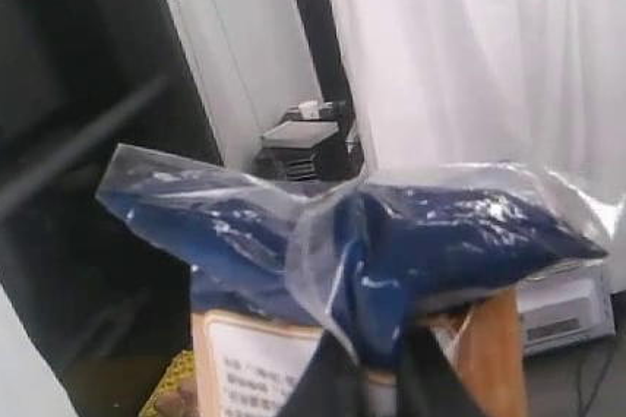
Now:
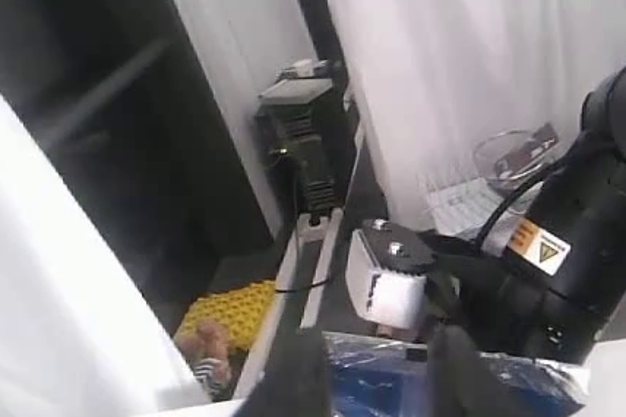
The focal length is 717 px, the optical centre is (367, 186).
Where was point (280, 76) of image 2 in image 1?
[283, 117]
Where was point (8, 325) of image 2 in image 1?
out of view
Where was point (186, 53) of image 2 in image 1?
[188, 90]
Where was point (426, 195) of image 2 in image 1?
hidden
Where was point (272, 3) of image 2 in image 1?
[280, 41]
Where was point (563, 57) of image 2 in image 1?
[585, 118]
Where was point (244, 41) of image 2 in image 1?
[249, 79]
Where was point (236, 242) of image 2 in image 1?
hidden
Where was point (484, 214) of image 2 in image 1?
hidden
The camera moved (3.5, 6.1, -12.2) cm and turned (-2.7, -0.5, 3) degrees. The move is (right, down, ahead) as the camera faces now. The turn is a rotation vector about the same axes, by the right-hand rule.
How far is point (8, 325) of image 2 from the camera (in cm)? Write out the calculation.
In image 1: out of view, so can't triangulate
Depth by eye ≈ 76.9 cm
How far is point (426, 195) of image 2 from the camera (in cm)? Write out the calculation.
In image 1: hidden, so can't triangulate
Depth by eye ≈ 245.1 cm
